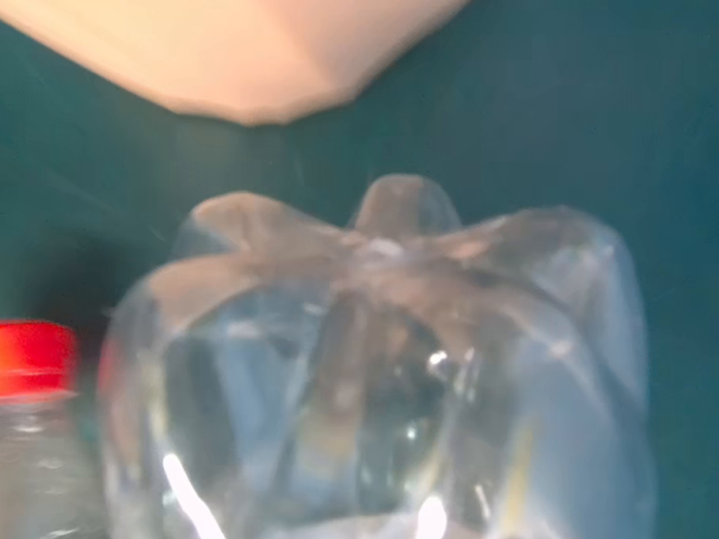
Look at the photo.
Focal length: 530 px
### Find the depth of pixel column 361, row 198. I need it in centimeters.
18.3

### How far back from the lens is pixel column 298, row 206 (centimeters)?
18.0

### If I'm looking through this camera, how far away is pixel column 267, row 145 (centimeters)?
18.0

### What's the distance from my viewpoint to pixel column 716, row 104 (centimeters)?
19.8

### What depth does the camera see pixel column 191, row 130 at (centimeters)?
17.7

